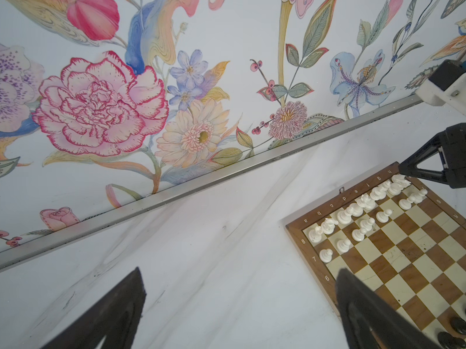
The gripper lines up with the board near (426, 259) by moving to the right.
Direction to move the gripper sideways, away from the white plastic pawn near (358, 234): left.
